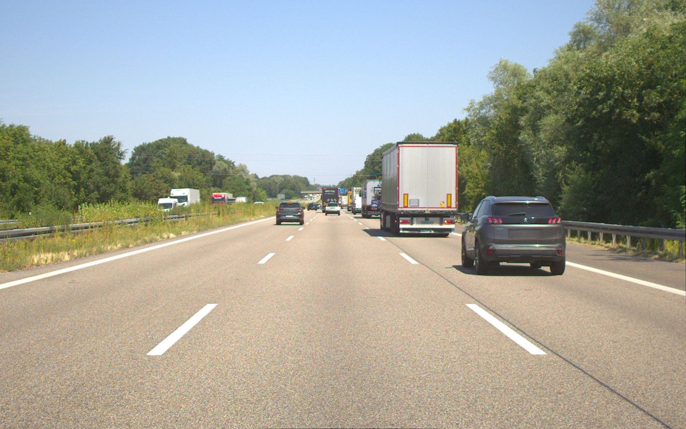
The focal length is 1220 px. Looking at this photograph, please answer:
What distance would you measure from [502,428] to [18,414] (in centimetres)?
342

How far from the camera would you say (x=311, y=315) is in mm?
16144

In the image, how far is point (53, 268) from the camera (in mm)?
26407

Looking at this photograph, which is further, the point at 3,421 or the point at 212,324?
the point at 212,324

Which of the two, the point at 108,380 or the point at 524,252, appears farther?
the point at 524,252

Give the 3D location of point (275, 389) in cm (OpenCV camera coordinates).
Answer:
(-52, 143, 982)

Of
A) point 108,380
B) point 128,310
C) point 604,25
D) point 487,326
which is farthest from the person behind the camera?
point 604,25

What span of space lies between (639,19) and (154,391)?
55.7 metres

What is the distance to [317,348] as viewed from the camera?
41.1 feet

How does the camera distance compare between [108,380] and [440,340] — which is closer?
[108,380]

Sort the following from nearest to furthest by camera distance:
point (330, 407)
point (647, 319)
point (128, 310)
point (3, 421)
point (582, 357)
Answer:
point (3, 421)
point (330, 407)
point (582, 357)
point (647, 319)
point (128, 310)

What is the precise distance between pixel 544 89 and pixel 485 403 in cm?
6807

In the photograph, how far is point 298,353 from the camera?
480 inches

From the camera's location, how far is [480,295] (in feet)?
64.5

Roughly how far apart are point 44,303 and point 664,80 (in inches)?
1435

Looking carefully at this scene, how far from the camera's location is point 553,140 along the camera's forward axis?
6757cm

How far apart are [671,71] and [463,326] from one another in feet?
103

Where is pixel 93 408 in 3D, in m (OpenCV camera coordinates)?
(-1.79, 1.42, 8.85)

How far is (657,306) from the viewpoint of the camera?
1787 centimetres

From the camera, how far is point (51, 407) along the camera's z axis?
890cm

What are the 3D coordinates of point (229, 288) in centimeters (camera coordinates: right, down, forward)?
(-192, 133, 2104)

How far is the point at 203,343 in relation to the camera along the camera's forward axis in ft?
42.5

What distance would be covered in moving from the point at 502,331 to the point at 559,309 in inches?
126
